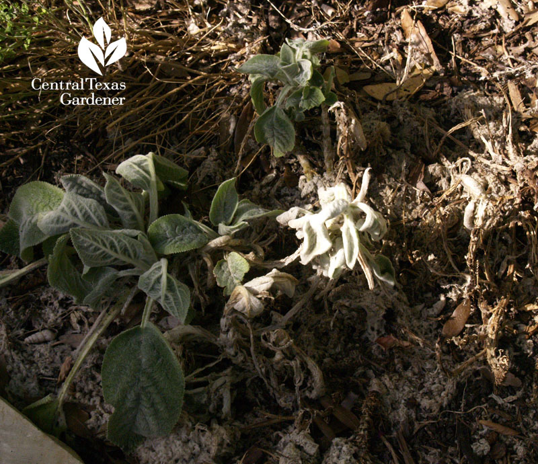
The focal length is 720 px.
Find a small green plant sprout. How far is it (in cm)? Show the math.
Location: (291, 93)
Opposite edges: (268, 144), (306, 40)
Size in the image = √((306 − 268)² + (144 − 40)²) = 111 px
Physical size ≈ 9.5 cm
Distance = focal length × physical size / size in the image = 720 × 9.5 / 111 = 61.6 cm
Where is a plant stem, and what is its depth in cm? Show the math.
Location: (93, 339)
Opposite edges: (58, 409), (134, 288)
Size in the image = √((134 − 58)² + (409 − 288)²) = 143 px
Physical size ≈ 11.8 cm
Distance = focal length × physical size / size in the image = 720 × 11.8 / 143 = 59.4 cm
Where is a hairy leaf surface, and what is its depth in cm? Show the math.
Location: (141, 385)
Opposite edges: (137, 443), (142, 327)
Size in the image = √((142 − 137)² + (443 − 327)²) = 116 px
Physical size ≈ 9.0 cm
Distance = focal length × physical size / size in the image = 720 × 9.0 / 116 = 55.9 cm
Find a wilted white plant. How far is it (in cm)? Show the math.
Location: (341, 234)
Opposite edges: (294, 207), (393, 274)
Size in the image = √((393 − 294)² + (274 − 207)²) = 120 px
Physical size ≈ 9.1 cm
Distance = focal length × physical size / size in the image = 720 × 9.1 / 120 = 54.6 cm
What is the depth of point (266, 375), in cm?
57.9
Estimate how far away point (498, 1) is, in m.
0.678
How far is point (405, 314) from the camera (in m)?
0.599
